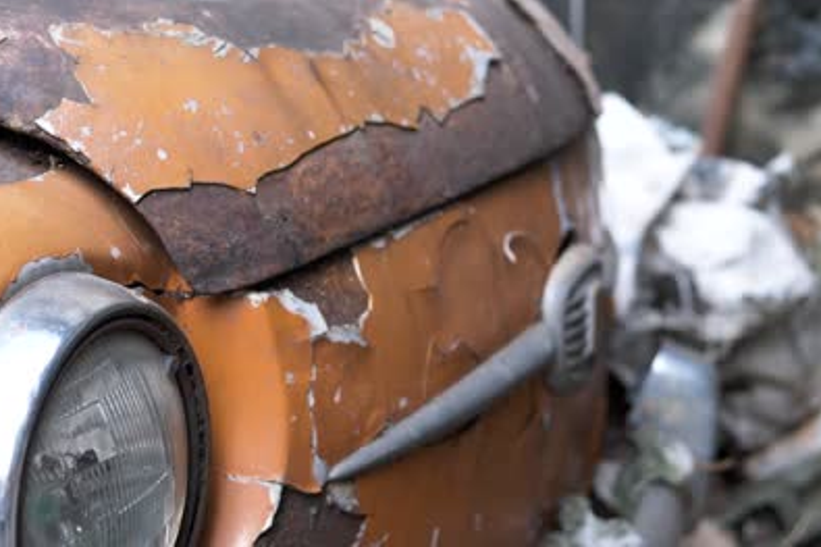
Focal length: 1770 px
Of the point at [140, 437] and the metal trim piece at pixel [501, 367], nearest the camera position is the point at [140, 437].
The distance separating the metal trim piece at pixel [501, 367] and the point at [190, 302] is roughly 0.33 metres.
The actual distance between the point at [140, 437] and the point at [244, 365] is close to 0.12 metres.
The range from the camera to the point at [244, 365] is 1.26 metres.
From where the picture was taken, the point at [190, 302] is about 1.25 metres away.
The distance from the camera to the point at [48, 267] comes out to 1.15 metres.
